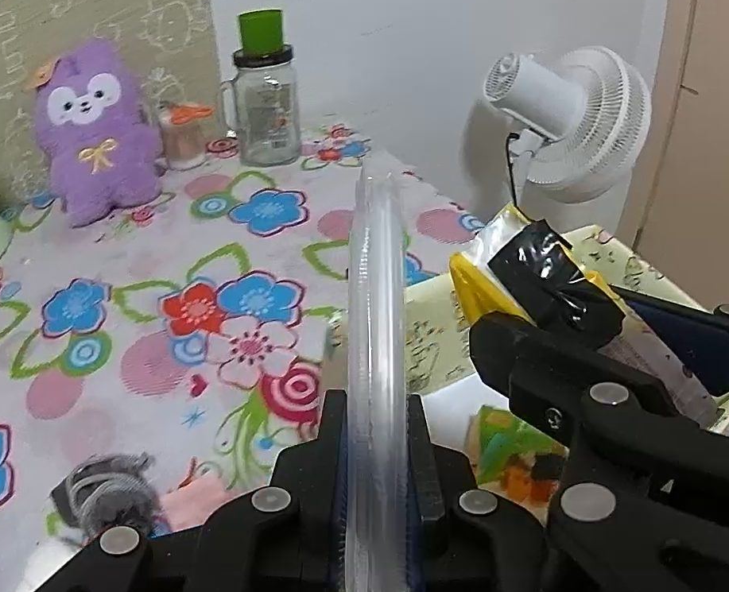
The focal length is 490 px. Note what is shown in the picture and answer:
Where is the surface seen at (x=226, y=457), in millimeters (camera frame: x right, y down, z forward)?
(-86, 101, 286)

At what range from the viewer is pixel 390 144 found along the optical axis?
0.820 metres

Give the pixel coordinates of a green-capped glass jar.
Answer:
[268,102]

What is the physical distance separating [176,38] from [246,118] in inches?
6.71

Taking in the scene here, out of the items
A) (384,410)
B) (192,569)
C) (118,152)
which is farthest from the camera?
(118,152)

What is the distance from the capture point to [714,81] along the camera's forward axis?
0.846 meters

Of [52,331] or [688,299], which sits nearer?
[688,299]

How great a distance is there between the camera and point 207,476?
26.9 centimetres

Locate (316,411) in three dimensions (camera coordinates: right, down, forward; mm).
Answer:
(-32, 75, 313)

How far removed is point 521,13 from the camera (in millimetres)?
773

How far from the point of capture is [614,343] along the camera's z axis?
0.314ft

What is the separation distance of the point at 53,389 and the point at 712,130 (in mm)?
1310

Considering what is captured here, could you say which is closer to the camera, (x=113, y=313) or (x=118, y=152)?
(x=113, y=313)

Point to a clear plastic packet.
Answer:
(379, 328)

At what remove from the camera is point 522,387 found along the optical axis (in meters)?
0.093

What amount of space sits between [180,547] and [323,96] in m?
0.728

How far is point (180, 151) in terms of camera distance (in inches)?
22.38

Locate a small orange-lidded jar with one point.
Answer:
(184, 137)

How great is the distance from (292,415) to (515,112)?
617mm

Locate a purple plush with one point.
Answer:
[95, 129]

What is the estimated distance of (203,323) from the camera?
375 mm

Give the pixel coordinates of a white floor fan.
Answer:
[568,121]
